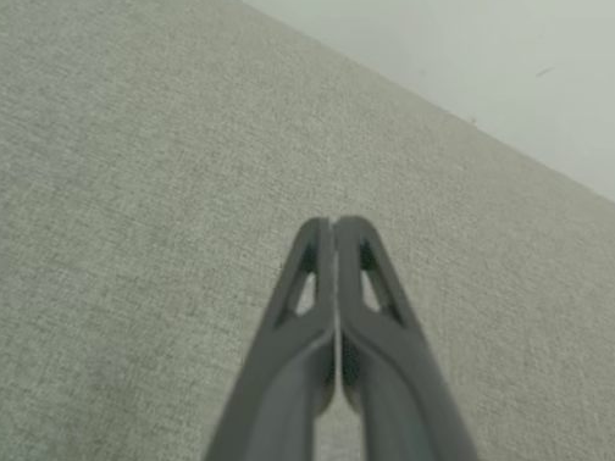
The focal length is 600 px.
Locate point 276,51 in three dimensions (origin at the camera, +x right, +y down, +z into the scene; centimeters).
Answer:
(-1.9, -10.5, 34.1)

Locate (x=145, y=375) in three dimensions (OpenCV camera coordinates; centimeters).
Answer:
(-4.5, 4.0, 17.4)

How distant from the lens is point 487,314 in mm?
257

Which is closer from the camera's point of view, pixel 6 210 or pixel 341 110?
pixel 6 210

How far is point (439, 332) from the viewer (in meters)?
0.236

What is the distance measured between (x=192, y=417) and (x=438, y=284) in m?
0.123

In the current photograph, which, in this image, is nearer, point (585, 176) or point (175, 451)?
point (175, 451)

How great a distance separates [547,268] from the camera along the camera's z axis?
310 mm

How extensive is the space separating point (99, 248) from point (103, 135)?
0.053 m

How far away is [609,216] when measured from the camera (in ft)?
1.412

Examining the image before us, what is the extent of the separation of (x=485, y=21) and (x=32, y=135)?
55.5 centimetres

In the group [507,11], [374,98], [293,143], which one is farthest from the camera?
[507,11]

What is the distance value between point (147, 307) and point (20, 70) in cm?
11.3

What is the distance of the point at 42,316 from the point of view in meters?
0.171

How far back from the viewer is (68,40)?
25.1 cm

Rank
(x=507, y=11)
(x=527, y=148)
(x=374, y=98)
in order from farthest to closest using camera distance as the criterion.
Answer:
(x=527, y=148)
(x=507, y=11)
(x=374, y=98)

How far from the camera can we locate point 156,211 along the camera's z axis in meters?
0.211

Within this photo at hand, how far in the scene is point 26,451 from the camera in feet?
0.495

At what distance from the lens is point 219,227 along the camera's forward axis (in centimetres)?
21.8

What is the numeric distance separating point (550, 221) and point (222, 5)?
24.3cm

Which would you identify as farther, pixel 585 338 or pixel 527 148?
pixel 527 148

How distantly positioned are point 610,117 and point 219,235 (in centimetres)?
65.1

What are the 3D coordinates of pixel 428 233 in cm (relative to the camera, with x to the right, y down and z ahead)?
(5.6, 0.2, 27.6)
